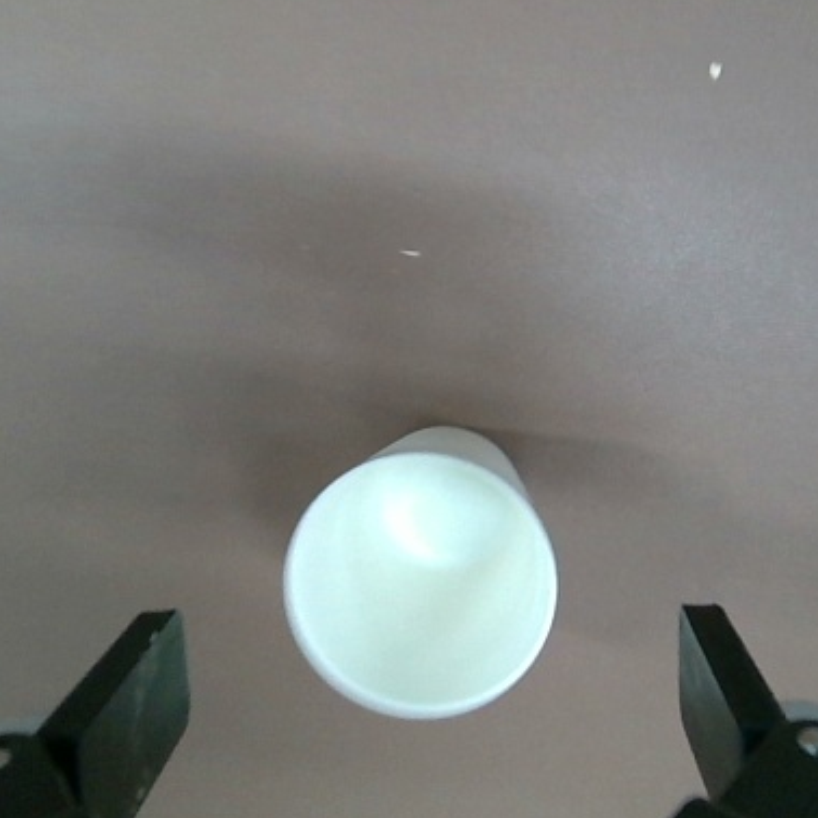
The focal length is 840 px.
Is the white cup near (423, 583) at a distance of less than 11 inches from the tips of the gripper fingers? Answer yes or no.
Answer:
yes
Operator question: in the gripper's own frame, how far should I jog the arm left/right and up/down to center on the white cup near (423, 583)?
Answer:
0.4 inches to the left; 2.1 inches down
